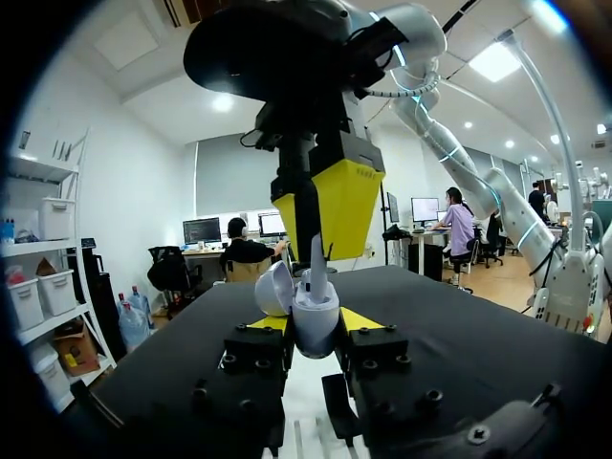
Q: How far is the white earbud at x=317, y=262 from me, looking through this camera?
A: 0.089 m
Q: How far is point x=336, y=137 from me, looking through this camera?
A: 0.072 m
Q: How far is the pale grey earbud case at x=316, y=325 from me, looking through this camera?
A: 0.090 m
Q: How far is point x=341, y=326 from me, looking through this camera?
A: 0.095 m
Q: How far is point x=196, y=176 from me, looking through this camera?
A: 2.727 m
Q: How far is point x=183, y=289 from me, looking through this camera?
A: 1.730 m
